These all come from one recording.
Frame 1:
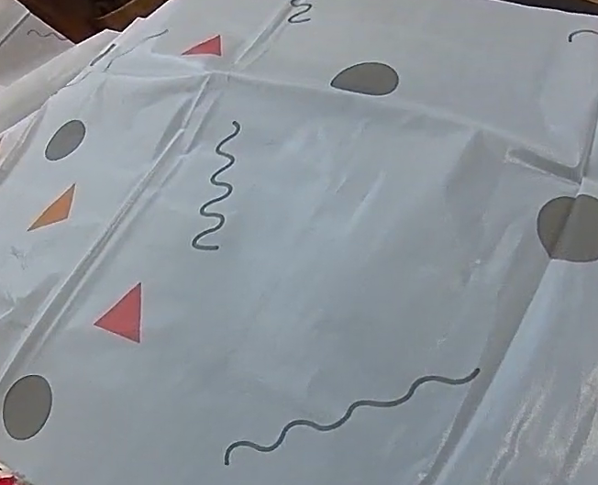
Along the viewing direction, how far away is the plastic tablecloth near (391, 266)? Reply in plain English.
Somewhere near 7.7 in.
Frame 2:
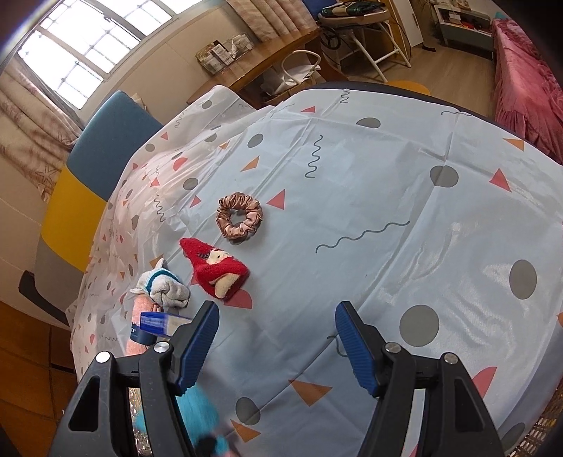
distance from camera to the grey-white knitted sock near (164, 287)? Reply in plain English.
Around 8.8 in.
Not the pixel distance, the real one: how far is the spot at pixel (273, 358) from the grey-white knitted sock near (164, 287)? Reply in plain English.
It comes to 5.8 in.
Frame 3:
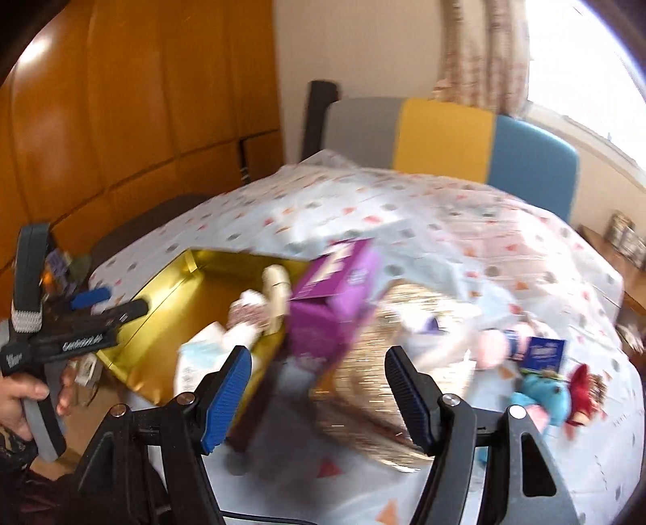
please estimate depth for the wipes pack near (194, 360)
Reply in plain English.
Roughly 9.0 in from the viewpoint.
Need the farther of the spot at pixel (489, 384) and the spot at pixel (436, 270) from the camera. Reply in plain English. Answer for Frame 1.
The farther one is the spot at pixel (436, 270).
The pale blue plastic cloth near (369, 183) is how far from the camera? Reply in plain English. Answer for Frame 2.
That's 7.4 in.
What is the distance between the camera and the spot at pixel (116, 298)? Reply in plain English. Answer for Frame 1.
The camera is 9.2 in from the spot at pixel (116, 298).
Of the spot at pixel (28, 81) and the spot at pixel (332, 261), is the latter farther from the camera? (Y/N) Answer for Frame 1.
N
